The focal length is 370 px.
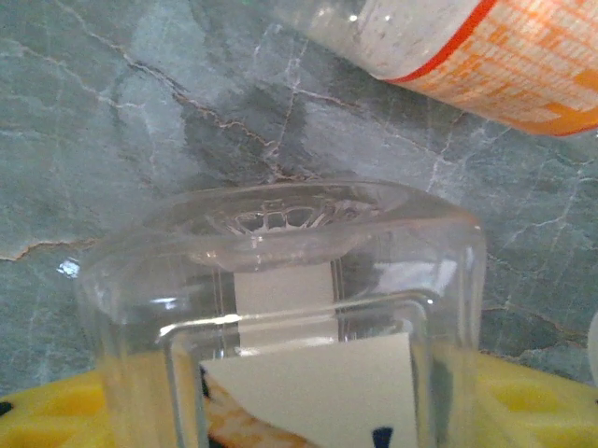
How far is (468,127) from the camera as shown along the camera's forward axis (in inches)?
3.92

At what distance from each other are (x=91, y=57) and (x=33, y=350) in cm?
7.8

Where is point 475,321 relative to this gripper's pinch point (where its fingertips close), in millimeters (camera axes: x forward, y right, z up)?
(20, 55, 5)

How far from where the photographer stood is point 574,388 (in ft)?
0.21

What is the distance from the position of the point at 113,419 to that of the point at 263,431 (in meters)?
0.03

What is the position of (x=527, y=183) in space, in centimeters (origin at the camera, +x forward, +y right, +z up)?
(10.6, 6.8, 1.2)

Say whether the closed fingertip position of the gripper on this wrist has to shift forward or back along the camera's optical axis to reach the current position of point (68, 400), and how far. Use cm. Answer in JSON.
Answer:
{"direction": "back", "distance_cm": 2.3}

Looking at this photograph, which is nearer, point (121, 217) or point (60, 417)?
point (60, 417)

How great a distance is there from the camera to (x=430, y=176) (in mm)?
102

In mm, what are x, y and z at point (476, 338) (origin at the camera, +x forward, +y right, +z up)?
(115, 57, -36)

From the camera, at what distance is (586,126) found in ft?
0.23

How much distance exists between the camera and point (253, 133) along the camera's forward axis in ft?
0.30

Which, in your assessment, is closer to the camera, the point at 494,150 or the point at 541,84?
the point at 541,84

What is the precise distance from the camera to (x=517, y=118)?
71 millimetres

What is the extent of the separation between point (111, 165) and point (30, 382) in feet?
0.21

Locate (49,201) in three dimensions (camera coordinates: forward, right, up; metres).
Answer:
(0.090, -0.061, 0.006)

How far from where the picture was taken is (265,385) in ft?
0.17

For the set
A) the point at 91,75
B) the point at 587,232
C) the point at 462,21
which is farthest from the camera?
the point at 587,232

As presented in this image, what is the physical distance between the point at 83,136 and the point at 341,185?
0.214 feet

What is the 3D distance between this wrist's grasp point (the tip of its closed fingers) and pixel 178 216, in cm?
4.8

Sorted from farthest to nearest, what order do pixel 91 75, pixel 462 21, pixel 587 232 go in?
pixel 587 232 → pixel 91 75 → pixel 462 21

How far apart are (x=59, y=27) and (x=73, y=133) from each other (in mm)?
23

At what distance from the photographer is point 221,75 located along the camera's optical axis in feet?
0.29

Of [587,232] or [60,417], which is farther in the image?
[587,232]

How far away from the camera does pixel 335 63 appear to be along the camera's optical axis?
9.2 cm

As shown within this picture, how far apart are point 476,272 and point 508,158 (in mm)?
34

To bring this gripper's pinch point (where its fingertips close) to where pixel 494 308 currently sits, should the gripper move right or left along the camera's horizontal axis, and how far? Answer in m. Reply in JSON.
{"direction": "right", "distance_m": 0.062}
